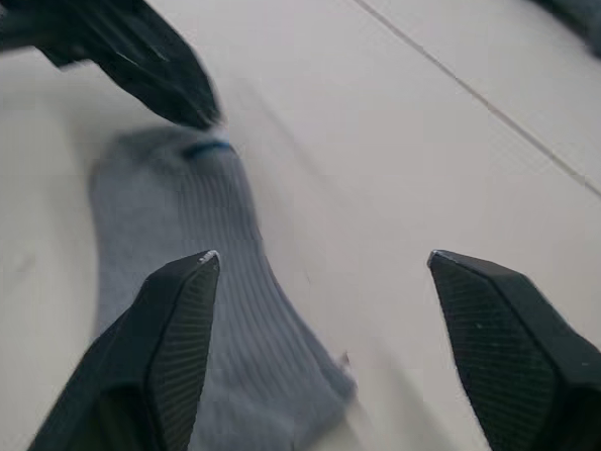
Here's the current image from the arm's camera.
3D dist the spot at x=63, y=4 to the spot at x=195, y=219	0.110m
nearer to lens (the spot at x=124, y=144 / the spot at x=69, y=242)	the spot at x=69, y=242
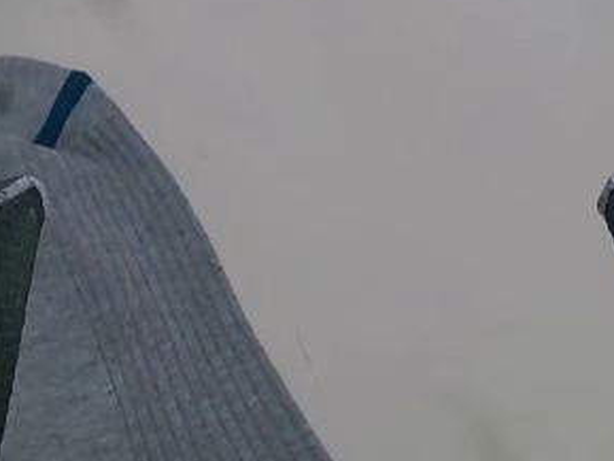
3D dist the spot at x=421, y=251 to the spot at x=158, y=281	0.075m
